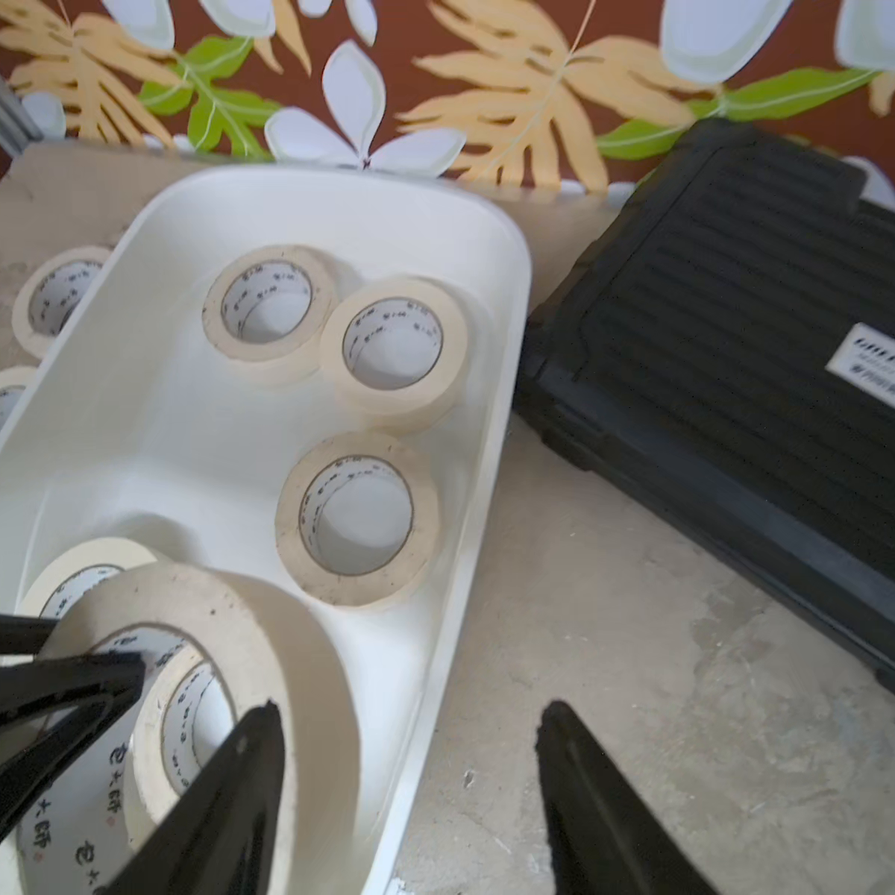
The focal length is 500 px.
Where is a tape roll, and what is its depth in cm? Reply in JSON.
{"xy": [359, 505], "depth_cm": 38.7}
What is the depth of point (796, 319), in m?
0.318
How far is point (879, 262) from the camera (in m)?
0.326
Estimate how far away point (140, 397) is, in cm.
43.4
